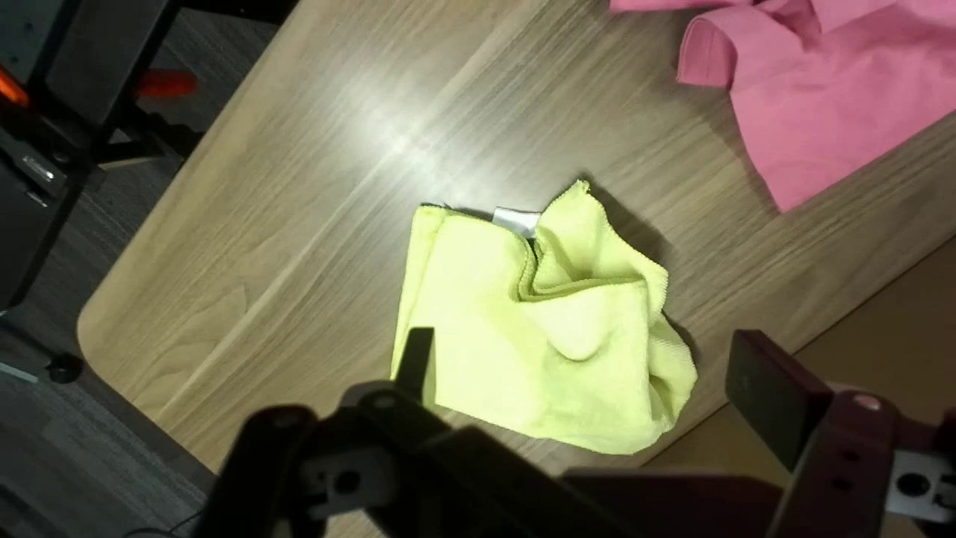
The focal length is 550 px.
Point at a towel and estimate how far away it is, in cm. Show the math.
Location: (562, 365)
Opposite edges: (403, 287), (674, 329)
Size in pixels = √((674 − 403)² + (329 − 287)²) = 274 px
Actual size ≈ 19.7 cm
Depth = focal length × actual size / size in pixels = 550 × 19.7 / 274 = 39.5 cm
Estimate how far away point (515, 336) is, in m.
0.408
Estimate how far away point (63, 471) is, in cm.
159.5
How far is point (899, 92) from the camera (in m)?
0.321
